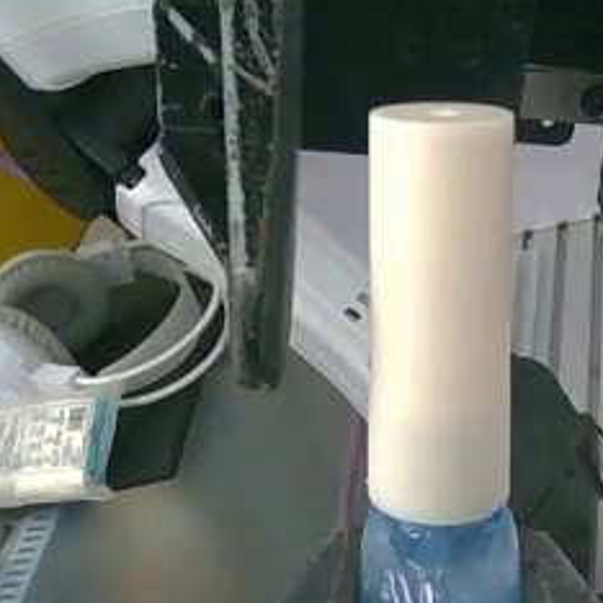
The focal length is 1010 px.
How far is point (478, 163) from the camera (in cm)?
9.8
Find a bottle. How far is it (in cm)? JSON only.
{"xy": [441, 542], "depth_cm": 11.3}
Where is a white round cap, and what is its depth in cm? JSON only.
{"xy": [441, 155], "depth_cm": 9.7}
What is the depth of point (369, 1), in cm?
16.7
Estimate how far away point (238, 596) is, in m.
0.68
